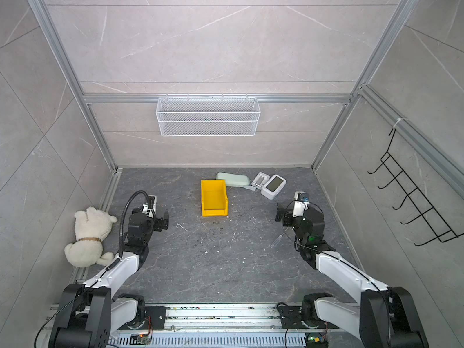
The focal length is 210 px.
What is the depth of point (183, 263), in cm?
88.1
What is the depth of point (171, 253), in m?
0.907
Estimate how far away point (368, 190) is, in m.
0.906
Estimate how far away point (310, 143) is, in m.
1.154
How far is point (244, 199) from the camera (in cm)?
108.9
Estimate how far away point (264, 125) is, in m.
1.059
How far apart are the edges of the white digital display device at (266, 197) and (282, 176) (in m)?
0.156
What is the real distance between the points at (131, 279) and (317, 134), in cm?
111.8
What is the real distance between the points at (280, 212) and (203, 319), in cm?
48.0
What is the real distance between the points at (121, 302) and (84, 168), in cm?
65.7
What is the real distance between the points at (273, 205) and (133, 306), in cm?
75.9
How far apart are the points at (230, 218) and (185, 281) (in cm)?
34.8
